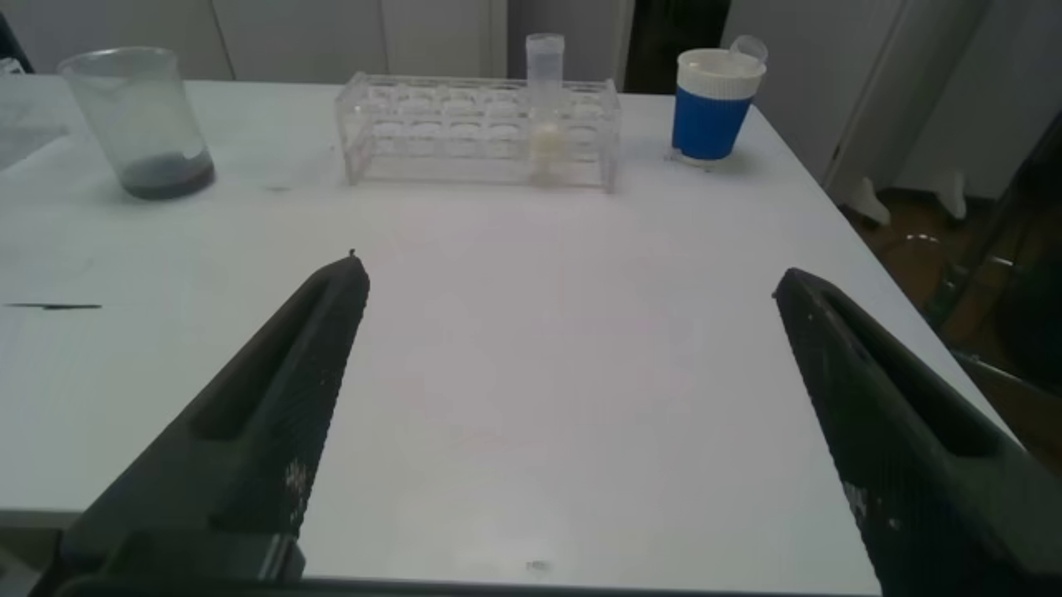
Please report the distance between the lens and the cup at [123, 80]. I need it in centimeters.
roughly 39 cm
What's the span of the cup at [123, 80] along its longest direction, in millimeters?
roughly 121 mm
